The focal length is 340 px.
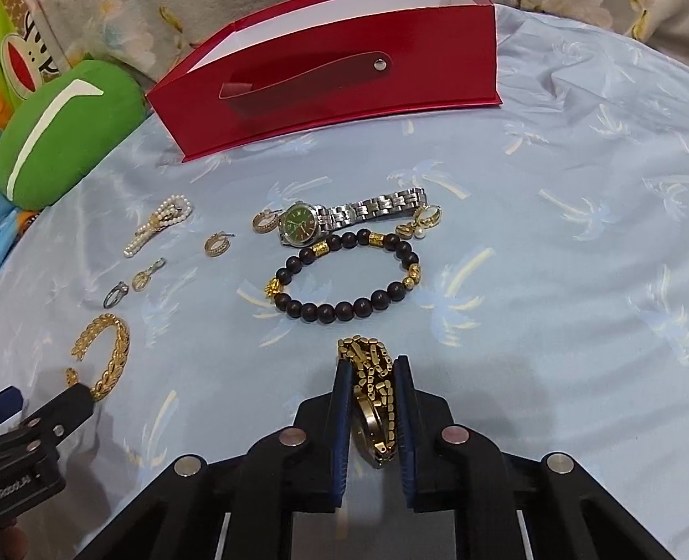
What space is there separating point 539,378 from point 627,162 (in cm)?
18.5

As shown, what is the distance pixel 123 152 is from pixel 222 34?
0.231m

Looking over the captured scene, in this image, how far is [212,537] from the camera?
54 mm

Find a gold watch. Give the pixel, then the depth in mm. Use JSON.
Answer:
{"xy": [371, 412], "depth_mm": 101}

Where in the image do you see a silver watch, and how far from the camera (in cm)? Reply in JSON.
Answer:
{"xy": [338, 215], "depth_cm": 18.7}

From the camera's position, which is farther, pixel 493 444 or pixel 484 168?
pixel 484 168

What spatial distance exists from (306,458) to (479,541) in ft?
0.139

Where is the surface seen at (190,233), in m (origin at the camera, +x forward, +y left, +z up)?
(0.229, 0.111, 0.034)

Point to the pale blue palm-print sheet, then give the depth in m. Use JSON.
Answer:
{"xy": [593, 245], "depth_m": 0.140}

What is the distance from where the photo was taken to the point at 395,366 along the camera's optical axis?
0.355 ft

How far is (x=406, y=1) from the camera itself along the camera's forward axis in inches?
13.73

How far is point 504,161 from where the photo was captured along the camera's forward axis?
199mm

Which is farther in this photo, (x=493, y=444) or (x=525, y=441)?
(x=525, y=441)

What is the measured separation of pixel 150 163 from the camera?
14.32 inches

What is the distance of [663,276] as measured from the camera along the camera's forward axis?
11.6 cm

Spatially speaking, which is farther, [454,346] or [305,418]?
[454,346]

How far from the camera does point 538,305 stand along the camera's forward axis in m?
0.129

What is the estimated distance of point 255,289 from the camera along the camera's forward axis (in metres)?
0.176

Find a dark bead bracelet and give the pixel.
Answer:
[344, 274]

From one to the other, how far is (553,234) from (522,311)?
54mm

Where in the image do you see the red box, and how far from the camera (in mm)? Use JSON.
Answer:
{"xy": [338, 79], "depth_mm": 242}

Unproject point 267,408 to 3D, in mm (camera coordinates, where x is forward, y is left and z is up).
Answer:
(130, 32, -52)
